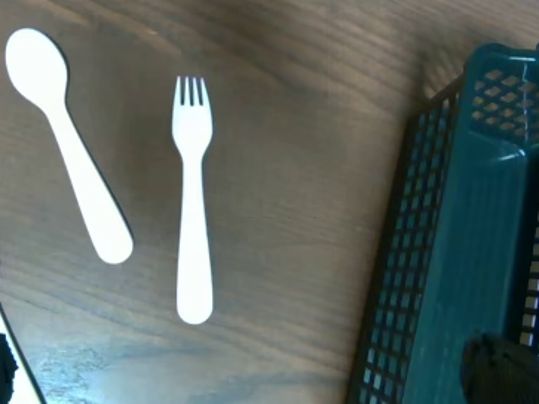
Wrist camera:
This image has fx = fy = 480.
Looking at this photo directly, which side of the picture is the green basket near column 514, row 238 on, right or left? Right.
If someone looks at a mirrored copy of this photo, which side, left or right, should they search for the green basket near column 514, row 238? Left.
